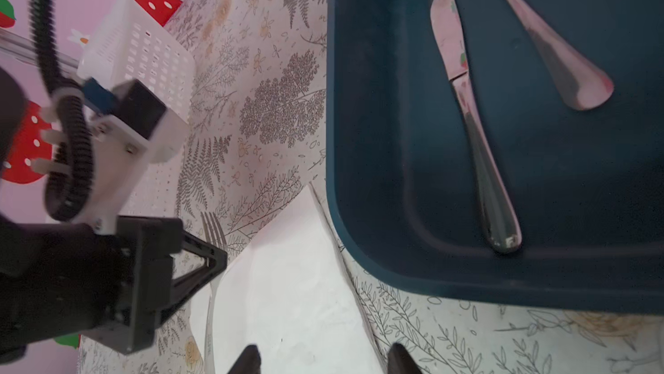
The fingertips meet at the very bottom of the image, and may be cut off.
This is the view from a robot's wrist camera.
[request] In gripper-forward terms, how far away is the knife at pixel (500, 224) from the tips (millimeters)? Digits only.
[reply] 67
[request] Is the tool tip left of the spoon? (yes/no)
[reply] Yes
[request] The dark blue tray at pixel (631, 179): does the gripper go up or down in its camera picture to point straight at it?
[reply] up
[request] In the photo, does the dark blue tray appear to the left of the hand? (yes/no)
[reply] No
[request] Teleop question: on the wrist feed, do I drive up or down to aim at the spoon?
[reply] up
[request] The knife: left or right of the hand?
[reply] right
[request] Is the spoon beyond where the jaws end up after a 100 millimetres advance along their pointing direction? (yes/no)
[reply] No
